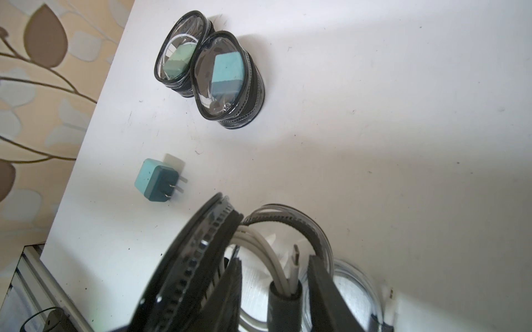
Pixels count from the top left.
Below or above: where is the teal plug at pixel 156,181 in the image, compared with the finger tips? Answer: above
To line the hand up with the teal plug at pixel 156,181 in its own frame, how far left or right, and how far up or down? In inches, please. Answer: left 5.6 / down 1.3
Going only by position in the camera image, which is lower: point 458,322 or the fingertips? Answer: point 458,322
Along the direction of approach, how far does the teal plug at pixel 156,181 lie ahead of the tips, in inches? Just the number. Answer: 5.1
